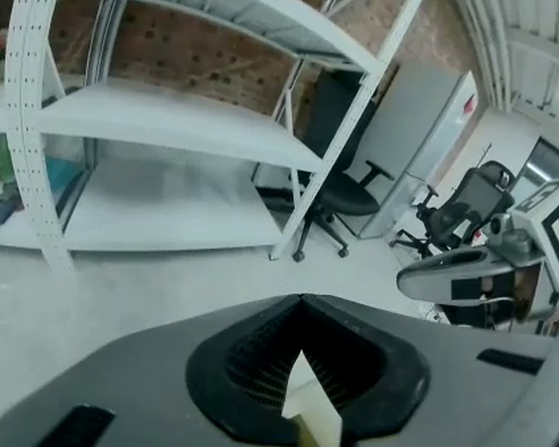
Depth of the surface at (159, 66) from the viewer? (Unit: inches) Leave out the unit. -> 29.1
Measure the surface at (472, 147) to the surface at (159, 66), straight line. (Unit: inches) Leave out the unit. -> 186.5
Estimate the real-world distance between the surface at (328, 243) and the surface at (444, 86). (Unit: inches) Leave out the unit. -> 55.0
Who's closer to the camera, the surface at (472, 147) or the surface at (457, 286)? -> surface at (457, 286)
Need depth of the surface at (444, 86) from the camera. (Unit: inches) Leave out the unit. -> 34.9
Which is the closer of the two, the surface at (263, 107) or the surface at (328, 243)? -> surface at (263, 107)
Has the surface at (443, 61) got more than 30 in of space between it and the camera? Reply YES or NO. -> YES
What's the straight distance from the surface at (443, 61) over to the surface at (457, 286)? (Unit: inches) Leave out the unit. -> 100.7
